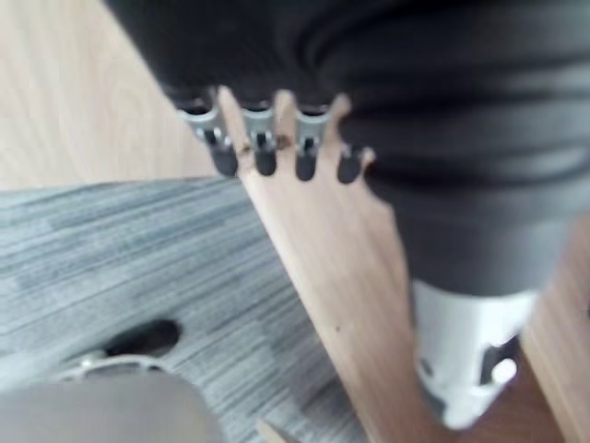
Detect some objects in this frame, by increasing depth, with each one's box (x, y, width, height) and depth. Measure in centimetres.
wooden plank: [0, 0, 215, 189], 28.4 cm
wooden plank: [242, 126, 319, 317], 66.6 cm

